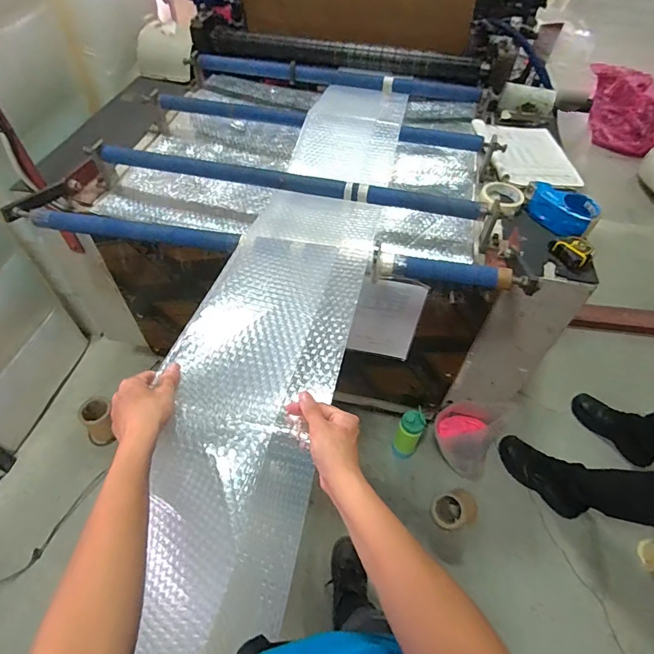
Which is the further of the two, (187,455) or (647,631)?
(647,631)

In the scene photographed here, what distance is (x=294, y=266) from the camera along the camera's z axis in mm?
703

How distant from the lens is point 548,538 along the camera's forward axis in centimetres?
126.2

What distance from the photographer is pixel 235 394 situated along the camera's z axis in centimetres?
53.3

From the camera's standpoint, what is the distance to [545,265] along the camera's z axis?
2.880ft

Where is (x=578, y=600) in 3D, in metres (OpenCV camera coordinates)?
(0.695, 0.755, 1.163)

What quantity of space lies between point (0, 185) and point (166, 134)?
17.61 inches

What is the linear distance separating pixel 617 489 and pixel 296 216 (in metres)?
1.032

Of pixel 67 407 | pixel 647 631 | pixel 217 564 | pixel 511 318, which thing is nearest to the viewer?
pixel 217 564

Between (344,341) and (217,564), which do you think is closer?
(217,564)

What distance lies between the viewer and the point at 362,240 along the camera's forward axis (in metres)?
0.755

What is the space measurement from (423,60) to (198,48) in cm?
69.0

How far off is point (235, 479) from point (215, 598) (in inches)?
4.88

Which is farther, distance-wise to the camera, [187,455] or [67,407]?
[67,407]

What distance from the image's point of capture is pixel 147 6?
1.453 meters

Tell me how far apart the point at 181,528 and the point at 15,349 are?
44.56 inches

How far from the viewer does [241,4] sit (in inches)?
52.46

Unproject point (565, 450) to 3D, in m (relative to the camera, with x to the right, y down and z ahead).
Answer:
(0.871, 0.453, 1.543)

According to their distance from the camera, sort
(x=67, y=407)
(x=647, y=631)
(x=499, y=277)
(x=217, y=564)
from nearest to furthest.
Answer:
(x=217, y=564)
(x=499, y=277)
(x=647, y=631)
(x=67, y=407)

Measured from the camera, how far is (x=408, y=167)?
42.07 inches

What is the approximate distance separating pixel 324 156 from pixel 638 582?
4.646 feet

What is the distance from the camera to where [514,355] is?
3.478 ft

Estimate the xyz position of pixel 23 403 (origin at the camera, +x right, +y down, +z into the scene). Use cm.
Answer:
(-98.3, 24.8, 136.5)
